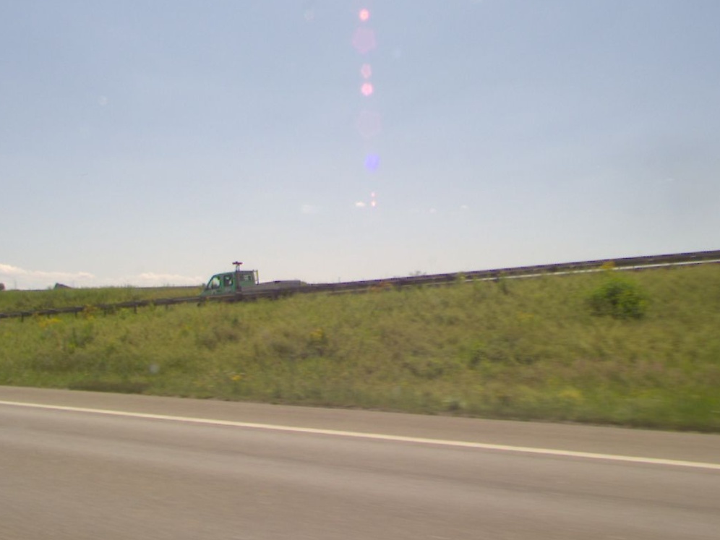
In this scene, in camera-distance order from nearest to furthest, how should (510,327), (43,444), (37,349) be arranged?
(43,444)
(510,327)
(37,349)

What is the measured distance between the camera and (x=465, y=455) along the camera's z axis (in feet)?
28.3

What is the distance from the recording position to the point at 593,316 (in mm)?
21060

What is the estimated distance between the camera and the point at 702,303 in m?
20.0

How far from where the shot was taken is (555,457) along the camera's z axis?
8418mm

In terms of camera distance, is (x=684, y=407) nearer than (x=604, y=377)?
Yes

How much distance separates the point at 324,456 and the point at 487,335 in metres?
13.5

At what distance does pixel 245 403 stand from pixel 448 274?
45.6 feet

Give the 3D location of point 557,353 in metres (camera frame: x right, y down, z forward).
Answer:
(5.29, 2.14, 18.81)

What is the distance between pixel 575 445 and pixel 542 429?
152cm

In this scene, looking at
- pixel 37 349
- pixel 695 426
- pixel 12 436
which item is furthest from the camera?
pixel 37 349

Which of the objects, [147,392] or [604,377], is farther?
[147,392]

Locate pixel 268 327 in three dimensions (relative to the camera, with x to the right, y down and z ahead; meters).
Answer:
(-3.33, 2.02, 25.93)

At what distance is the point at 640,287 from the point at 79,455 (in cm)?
1766

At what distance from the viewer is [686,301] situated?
2036cm

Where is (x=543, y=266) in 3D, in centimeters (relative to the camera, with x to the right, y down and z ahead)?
(674, -12, 2601)

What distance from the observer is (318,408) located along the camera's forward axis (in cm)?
1394

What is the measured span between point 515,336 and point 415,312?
5.01m

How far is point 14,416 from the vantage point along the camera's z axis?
40.8ft

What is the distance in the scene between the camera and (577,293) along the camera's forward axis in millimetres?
22608

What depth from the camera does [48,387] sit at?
1894cm

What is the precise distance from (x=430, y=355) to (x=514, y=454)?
39.9ft

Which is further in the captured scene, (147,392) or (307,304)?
(307,304)
